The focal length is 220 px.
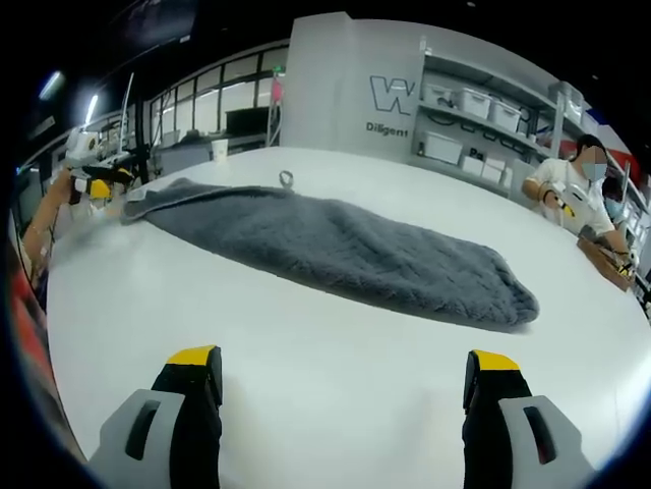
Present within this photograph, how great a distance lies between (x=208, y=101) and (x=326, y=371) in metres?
5.20

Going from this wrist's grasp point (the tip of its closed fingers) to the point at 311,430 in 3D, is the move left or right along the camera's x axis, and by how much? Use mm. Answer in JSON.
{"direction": "left", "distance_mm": 26}

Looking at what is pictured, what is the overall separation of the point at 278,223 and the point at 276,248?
62 millimetres

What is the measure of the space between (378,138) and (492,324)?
2.67 meters

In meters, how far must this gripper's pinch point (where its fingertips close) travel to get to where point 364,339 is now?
0.03

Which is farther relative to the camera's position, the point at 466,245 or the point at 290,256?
the point at 466,245

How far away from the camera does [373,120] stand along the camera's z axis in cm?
224.4

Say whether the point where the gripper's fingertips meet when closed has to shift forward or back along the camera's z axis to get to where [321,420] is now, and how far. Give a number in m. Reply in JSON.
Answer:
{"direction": "back", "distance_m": 0.027}

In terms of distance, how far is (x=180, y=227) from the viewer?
0.25m

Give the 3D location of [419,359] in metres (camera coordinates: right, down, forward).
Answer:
(0.063, 0.080, 0.142)

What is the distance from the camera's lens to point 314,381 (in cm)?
12.3

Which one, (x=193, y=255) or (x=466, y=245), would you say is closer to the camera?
(x=193, y=255)

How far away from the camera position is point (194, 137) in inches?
78.78

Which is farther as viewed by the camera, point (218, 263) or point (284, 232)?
point (284, 232)

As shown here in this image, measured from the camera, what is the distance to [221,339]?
138mm

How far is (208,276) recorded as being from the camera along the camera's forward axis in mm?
193

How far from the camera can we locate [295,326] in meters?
0.16

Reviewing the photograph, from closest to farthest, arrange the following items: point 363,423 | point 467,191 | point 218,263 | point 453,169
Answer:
point 363,423, point 218,263, point 467,191, point 453,169

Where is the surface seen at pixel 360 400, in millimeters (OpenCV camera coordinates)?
(15, 93, 113)

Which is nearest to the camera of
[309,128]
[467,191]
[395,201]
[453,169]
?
[395,201]

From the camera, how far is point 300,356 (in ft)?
0.45

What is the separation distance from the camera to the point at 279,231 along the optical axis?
0.857 feet

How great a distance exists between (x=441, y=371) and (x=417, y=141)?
2590 millimetres

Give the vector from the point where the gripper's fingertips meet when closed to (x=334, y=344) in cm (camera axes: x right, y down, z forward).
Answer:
(-1.3, 1.2, 2.2)

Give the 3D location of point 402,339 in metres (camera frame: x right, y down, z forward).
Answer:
(0.053, 0.069, 0.158)

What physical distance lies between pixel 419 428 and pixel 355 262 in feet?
0.54

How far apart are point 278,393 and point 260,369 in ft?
0.07
